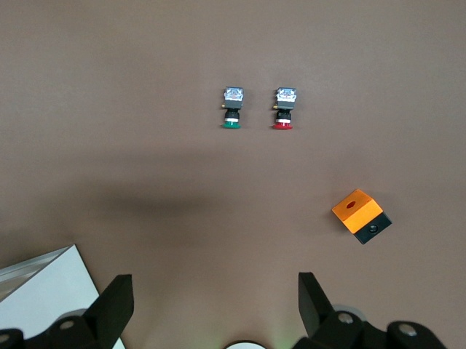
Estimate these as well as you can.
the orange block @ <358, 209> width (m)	0.072
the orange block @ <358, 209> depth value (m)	0.538
